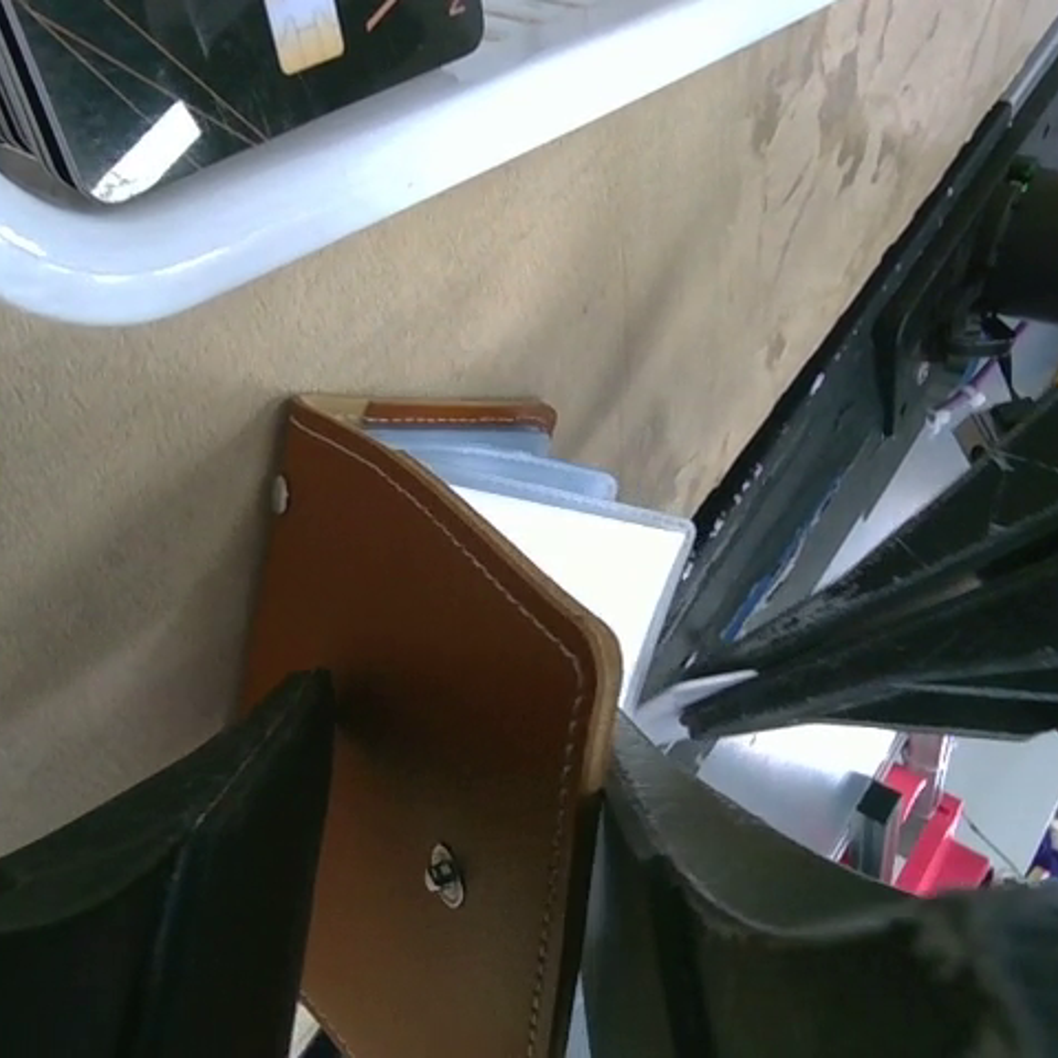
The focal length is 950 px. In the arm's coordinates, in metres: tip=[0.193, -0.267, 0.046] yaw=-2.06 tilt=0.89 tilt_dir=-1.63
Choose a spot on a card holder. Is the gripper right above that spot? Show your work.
Card holder: at (468, 660)
Going straight down, the gripper lands at: (277, 594)
Gap right in the image ≈ -0.011 m, ignoring height (the point only appears right of the landing spot because of the viewpoint)
Gap up in the image ≈ 0.021 m, ignoring height (the point only appears below the landing spot because of the viewpoint)
Image right, in the arm's axes = (cos(yaw), sin(yaw)) = (cos(-2.06), sin(-2.06)) = (-0.470, -0.883)
Image up, in the arm's axes = (-sin(yaw), cos(yaw)) = (0.883, -0.470)
Move = gap right × image right + gap up × image up = -0.011 × (-0.470, -0.883) + 0.021 × (0.883, -0.470) = (0.024, 0.000) m
Goal = tip + move = (0.193, -0.267) + (0.024, 0.000) = (0.217, -0.267) m
Distance to move = √(0.024² + 0.000²) = 0.024 m
Lined up (within 0.02 m)? 0.024 ≥ 0.02, so no
